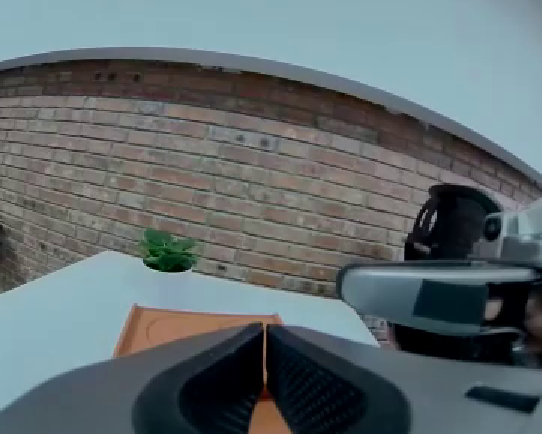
The box at [185, 326] and the spot at pixel [437, 47] sit about 45.7 inches from each other.
From the look of it, the box at [185, 326] is 12.3 inches from the camera.
The spot at pixel [295, 247] has a depth from the camera of 32.2 inches.
Out of the spot at pixel [60, 197] and the spot at pixel [174, 42], the one further from the camera is the spot at pixel [60, 197].
The spot at pixel [245, 42] sits 23.7 inches from the camera.
The distance between the camera and the spot at pixel [437, 47] comes out to 24.8 inches.
The spot at pixel [245, 42] and the spot at pixel [212, 51] sit about 4.2 inches from each other.
In the real scene, the spot at pixel [266, 17] and the spot at pixel [174, 42] are separated by 12.2 inches, point to point.
